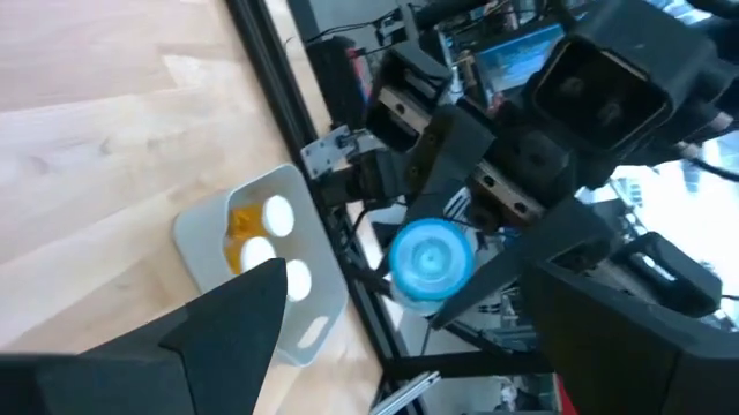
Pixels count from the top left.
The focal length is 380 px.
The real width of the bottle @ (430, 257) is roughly 3.6 cm.
